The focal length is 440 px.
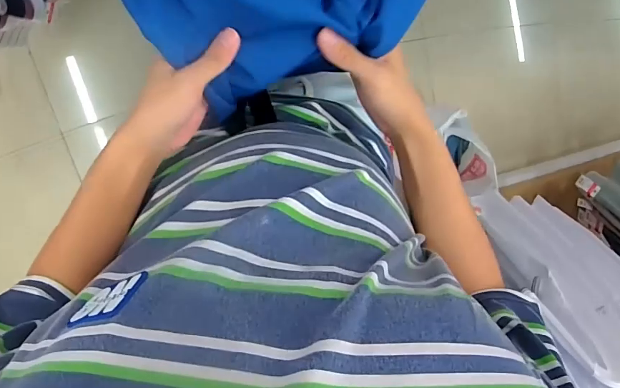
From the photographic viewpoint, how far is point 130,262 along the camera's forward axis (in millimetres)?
286

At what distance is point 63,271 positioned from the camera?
33.8 cm

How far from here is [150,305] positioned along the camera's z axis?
0.22 meters

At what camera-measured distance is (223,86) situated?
382 mm

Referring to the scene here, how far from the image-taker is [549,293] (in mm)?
755

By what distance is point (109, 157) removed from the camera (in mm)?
346

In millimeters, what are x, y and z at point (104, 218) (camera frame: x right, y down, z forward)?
(-178, 20, 351)

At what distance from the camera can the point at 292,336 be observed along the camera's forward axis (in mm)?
218

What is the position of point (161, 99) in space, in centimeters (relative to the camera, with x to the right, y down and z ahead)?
(-11.8, -7.9, 33.9)

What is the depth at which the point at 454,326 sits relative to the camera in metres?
0.23

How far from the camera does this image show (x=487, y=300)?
14.67 inches

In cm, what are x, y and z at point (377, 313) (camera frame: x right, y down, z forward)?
(3.8, 6.3, 23.1)
